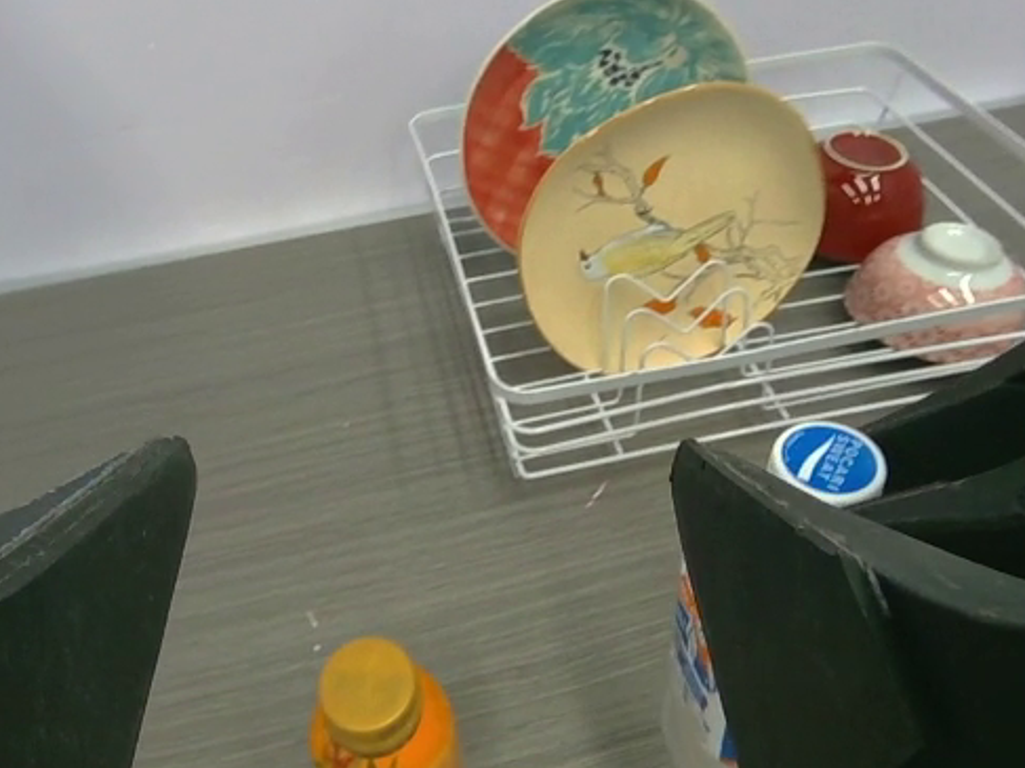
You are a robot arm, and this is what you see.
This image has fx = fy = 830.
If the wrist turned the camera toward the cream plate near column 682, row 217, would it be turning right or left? right
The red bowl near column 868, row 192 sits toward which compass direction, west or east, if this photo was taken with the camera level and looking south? west
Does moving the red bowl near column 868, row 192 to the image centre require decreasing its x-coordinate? yes
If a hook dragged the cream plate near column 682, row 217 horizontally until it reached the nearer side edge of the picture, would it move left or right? right
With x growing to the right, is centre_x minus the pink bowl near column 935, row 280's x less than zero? yes
